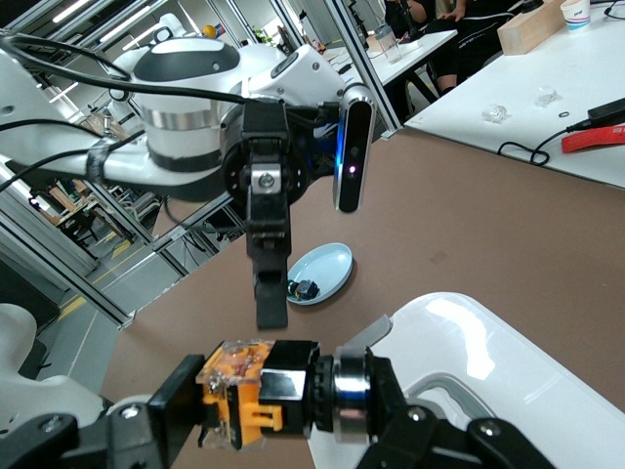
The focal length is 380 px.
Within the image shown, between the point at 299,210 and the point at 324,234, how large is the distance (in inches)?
9.19

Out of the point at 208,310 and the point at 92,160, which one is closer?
the point at 92,160

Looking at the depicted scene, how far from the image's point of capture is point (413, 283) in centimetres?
71.2

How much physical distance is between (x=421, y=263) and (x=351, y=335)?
19.8 cm

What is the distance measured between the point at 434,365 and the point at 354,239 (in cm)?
53.1

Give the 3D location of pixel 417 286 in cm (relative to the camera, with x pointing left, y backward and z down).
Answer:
(-19.1, -70.3, 9.4)

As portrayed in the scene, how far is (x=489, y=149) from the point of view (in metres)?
0.92

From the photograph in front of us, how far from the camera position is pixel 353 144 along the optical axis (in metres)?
0.27

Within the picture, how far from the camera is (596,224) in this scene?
596 mm

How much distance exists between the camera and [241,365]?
0.13 m

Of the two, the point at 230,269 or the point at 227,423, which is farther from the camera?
the point at 230,269

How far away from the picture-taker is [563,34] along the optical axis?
46.66 inches

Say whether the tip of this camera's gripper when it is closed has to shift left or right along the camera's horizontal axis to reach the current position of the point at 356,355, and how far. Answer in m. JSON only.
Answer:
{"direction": "right", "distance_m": 0.026}

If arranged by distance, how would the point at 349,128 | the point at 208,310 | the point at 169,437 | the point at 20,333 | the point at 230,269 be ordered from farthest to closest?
the point at 230,269 → the point at 208,310 → the point at 20,333 → the point at 349,128 → the point at 169,437

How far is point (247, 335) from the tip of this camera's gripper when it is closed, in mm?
750

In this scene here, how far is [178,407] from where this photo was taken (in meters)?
0.12

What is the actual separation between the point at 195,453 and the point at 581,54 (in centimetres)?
135.4

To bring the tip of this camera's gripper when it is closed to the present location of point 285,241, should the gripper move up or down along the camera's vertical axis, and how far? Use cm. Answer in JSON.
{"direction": "up", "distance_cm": 5.6}

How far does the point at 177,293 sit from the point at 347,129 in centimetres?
115.8

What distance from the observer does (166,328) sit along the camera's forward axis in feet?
3.69

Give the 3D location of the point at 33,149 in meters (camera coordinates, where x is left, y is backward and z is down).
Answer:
(0.295, -0.392, -0.090)

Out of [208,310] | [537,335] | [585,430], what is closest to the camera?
[585,430]

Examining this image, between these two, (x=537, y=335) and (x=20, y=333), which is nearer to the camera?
(x=537, y=335)

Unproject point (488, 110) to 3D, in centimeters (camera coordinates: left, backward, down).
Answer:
(-49.5, -106.8, -35.6)

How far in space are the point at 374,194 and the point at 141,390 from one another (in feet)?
2.60

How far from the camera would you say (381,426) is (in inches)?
4.98

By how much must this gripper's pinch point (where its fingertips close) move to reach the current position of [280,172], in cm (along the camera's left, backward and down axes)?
(1.1, -7.7, -10.0)
